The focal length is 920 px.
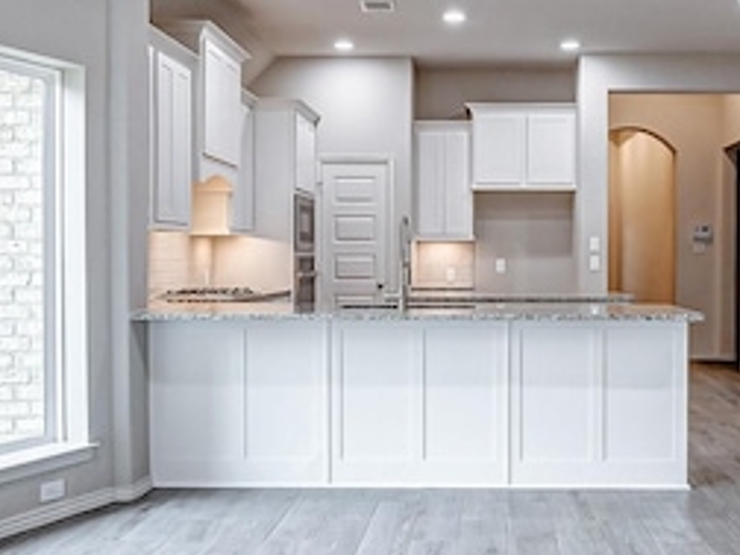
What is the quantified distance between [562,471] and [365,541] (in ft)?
4.07

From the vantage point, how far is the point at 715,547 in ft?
11.4

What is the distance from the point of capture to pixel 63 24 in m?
4.26

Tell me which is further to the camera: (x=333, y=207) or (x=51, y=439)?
(x=333, y=207)

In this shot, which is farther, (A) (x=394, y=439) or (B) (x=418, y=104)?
(B) (x=418, y=104)

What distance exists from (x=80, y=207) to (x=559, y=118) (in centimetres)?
469

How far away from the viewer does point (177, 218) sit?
507 centimetres

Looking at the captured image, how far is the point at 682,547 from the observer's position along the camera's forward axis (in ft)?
11.4

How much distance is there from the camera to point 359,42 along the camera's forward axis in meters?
7.51

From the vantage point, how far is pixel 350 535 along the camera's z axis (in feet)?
12.5

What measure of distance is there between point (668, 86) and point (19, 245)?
17.8 feet

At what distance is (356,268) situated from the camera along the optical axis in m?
7.96

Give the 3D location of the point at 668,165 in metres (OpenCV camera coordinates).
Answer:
(3.46, -1.29, 10.24)

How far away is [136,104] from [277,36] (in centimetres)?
308

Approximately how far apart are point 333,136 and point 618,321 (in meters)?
4.22

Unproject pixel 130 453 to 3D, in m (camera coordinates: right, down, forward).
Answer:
(-1.12, 0.85, 4.57)

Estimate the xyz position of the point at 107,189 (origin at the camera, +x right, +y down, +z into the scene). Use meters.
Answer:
(-1.19, -0.41, 4.48)

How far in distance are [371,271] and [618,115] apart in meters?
3.87

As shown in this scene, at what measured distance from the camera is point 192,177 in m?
5.34

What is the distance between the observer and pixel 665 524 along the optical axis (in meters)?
3.81
